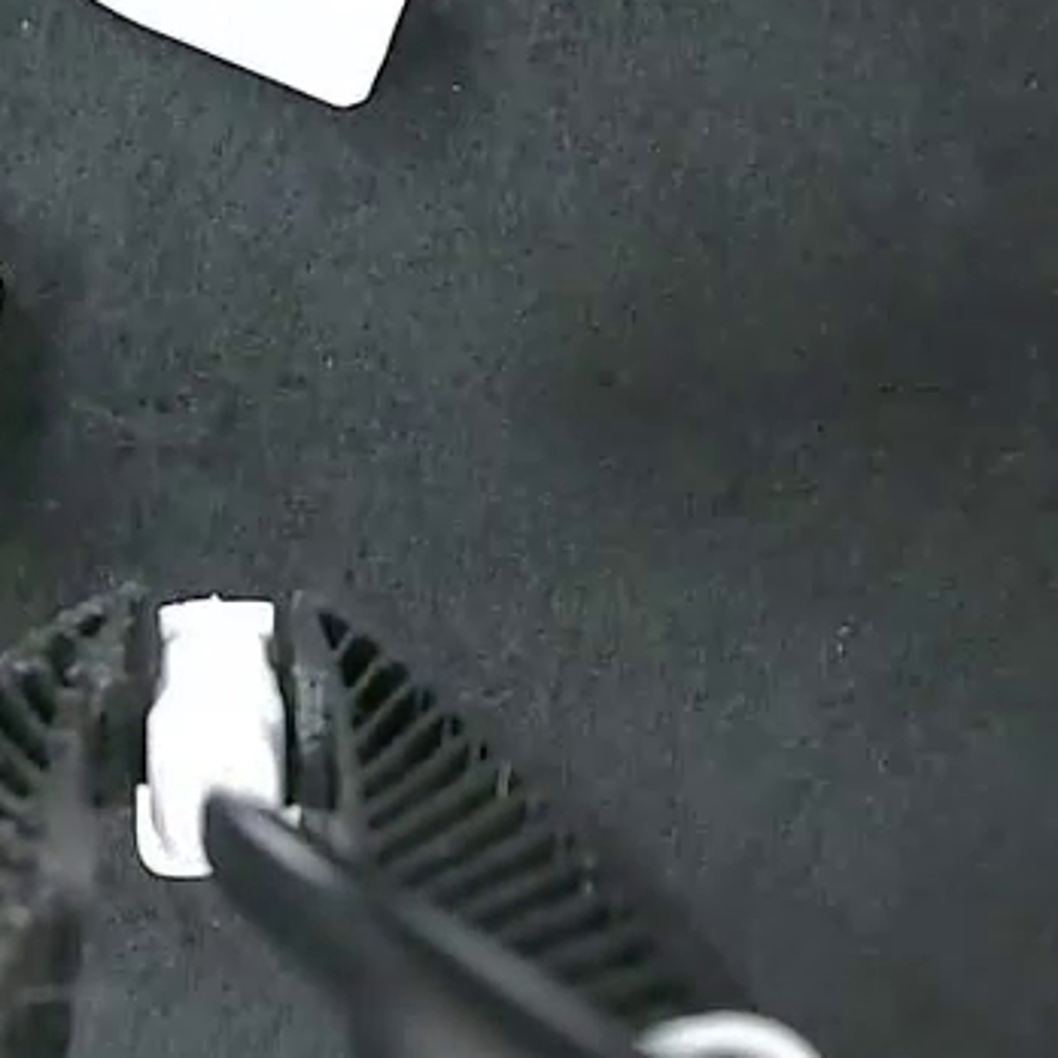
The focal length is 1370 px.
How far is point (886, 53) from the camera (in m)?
0.19
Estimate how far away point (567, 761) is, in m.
0.21
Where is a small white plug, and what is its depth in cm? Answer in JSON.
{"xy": [205, 715], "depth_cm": 12.0}
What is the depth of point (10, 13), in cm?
19.2
